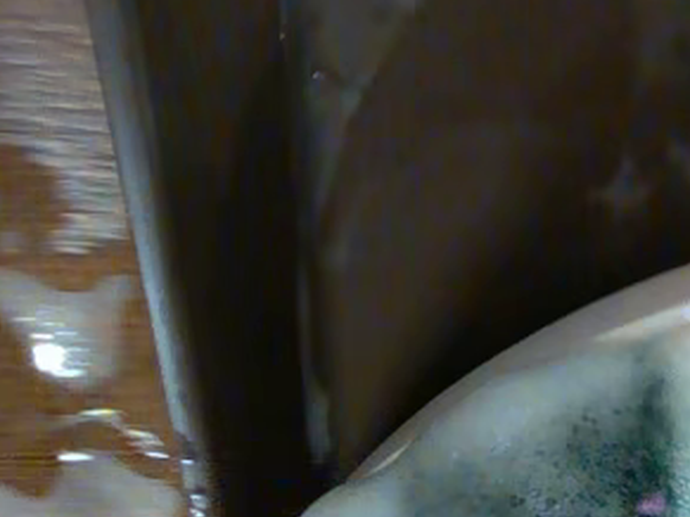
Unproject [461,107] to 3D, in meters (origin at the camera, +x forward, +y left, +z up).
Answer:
(0.079, -0.012, 0.015)

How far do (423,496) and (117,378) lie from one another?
0.155ft

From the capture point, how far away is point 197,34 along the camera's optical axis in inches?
3.09

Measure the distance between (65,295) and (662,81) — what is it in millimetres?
76

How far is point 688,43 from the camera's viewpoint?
0.075m

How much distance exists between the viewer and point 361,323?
0.308 feet

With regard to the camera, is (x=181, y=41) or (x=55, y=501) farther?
(x=55, y=501)

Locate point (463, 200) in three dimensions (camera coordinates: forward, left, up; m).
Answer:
(0.084, -0.013, 0.006)

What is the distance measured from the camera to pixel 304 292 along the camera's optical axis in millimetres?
94

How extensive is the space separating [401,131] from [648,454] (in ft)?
0.154

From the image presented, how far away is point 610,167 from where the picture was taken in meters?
0.081

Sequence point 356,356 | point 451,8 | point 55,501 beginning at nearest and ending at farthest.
1. point 451,8
2. point 356,356
3. point 55,501

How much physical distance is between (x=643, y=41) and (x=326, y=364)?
0.053 meters

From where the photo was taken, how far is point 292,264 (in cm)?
9.2

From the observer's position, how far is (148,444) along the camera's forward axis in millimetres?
114

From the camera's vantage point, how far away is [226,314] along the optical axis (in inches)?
3.91

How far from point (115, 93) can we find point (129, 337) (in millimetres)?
34

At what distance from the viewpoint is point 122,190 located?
0.092 meters

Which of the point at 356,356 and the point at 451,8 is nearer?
the point at 451,8

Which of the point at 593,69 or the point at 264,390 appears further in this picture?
the point at 264,390

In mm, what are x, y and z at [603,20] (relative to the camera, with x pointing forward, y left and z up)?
(74, -26, 24)

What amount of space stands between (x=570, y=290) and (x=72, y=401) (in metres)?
0.070

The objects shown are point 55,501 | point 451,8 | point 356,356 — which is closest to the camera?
point 451,8
